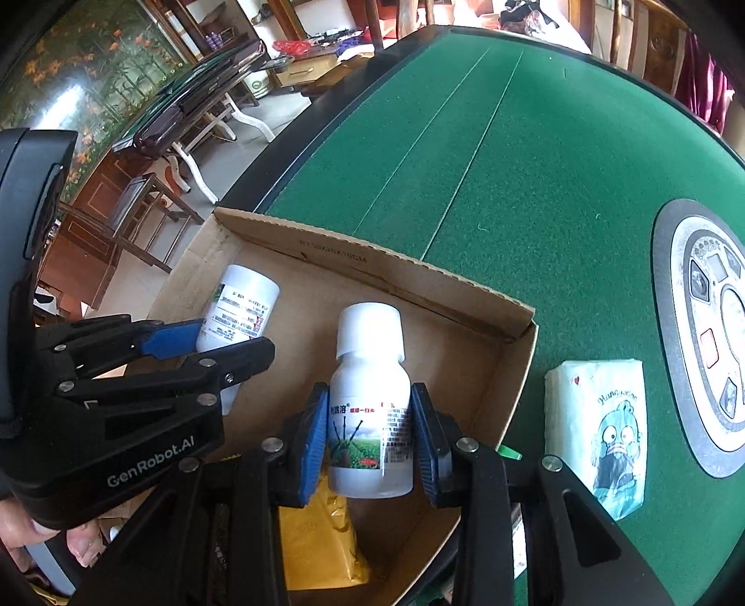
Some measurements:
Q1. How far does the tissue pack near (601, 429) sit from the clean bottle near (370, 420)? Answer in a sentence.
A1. The estimated distance from the tissue pack to the clean bottle is 0.098 m.

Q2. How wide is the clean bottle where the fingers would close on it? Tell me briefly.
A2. The clean bottle is roughly 0.032 m across.

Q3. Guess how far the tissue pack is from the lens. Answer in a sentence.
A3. The z-distance from the camera to the tissue pack is 0.086 m.

